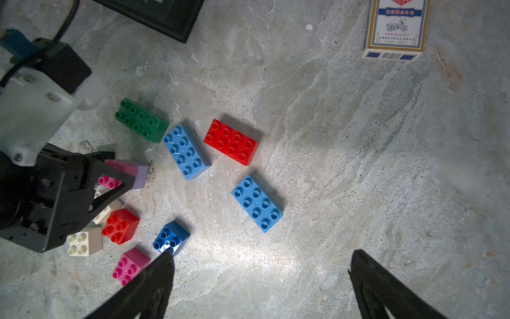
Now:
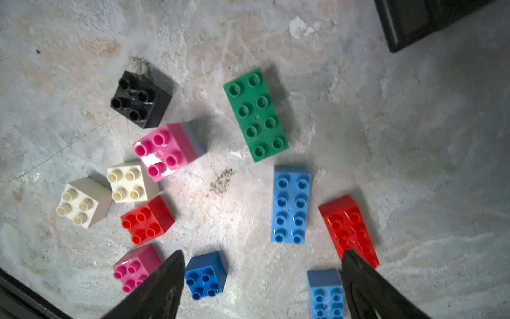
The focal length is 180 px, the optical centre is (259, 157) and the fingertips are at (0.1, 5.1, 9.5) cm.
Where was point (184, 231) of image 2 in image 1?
[148, 221]
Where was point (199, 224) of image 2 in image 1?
[154, 210]
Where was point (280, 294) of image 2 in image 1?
[232, 222]
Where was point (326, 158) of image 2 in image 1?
[194, 113]
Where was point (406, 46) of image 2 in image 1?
[188, 34]
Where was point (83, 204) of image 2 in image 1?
[79, 237]
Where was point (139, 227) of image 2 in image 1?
[114, 230]
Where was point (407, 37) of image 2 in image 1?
[181, 31]
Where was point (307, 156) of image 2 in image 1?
[183, 120]
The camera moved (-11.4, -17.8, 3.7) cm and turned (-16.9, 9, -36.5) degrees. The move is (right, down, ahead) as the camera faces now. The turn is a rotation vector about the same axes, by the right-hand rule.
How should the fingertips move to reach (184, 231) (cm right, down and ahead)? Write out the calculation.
Same point in image 1: (148, 221)
Lens distortion: small
With the camera's turn undone = (148, 221) rotated by (16.9, -9, 36.5) degrees = (104, 77)
Parallax in y = 77 - 231 = -154 px
Pixels from centre = 77 - 157 = -80 px
Depth = (focal length * move down - pixels from centre * move ahead) / parallax = (180 * (-17.8) - (-80) * 3.7) / (-154) = (-3204 - (-296)) / (-154) = -2908 / (-154) = 18.9 cm
Right of the camera ~ -8.0 cm
Down from the camera ~ 7.2 cm
From the fingertips = (right, down, depth) - fingertips = (-8.0, 7.2, 18.9) - (0.1, 5.1, 9.5) = (-8.1, 2.1, 9.4) cm
Between the fingers? no
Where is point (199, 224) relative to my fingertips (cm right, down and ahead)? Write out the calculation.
Same point in image 1: (154, 210)
Lens distortion: small
With the camera's turn undone = (154, 210) rotated by (16.9, -9, 36.5) degrees = (116, 71)
Parallax in y = 71 - 224 = -153 px
Pixels from centre = 71 - 157 = -86 px
Depth = (focal length * move down - pixels from centre * move ahead) / parallax = (180 * (-17.8) - (-86) * 3.7) / (-153) = (-3204 - (-318.2)) / (-153) = -2885.8 / (-153) = 18.9 cm
Right of the camera ~ -6.4 cm
Down from the camera ~ 6.6 cm
From the fingertips = (right, down, depth) - fingertips = (-6.4, 6.6, 18.9) - (0.1, 5.1, 9.5) = (-6.5, 1.5, 9.4) cm
Between the fingers? no
